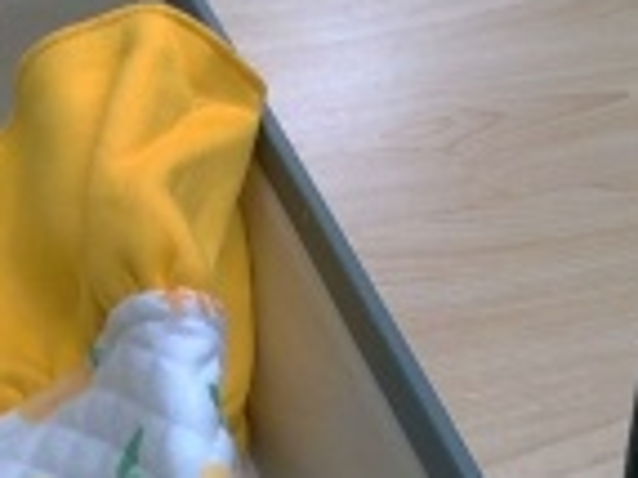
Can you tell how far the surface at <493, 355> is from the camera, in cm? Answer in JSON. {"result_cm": 34.3}
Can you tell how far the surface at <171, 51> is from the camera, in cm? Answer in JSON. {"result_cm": 23.3}
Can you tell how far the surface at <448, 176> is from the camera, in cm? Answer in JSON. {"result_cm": 40.5}
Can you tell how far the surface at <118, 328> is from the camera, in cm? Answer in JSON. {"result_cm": 20.9}
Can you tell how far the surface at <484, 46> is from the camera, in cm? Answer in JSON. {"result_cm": 47.9}
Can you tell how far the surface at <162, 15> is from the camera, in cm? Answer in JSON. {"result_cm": 23.4}
